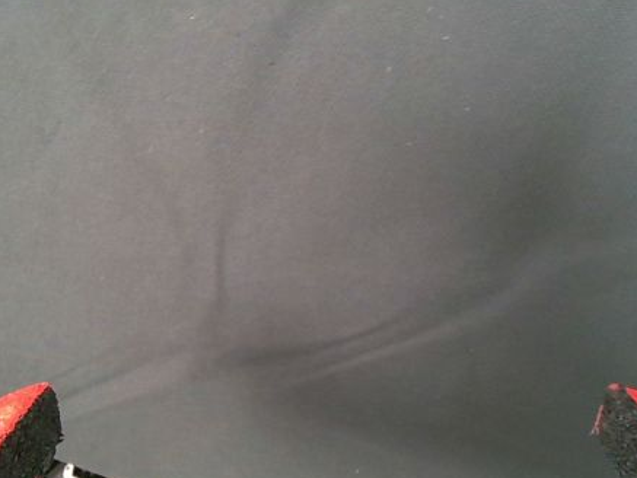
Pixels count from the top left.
Question: Which is closest to the camera between point (x=356, y=477) and point (x=534, y=105)?
Answer: Point (x=534, y=105)

Question: How far is point (x=184, y=213) from where the picture was taken?
Answer: 15.7 cm

Question: Between point (x=120, y=426) and point (x=184, y=213), how far is it?
Answer: 7.8 cm

Question: Is point (x=120, y=426) more in the foreground than point (x=372, y=91)? Yes or no?
Answer: No

Question: Now find how far point (x=407, y=432) is from point (x=356, y=477).
Answer: 2.4 cm

Question: Find the depth of point (x=420, y=424).
Answer: 16.9 cm

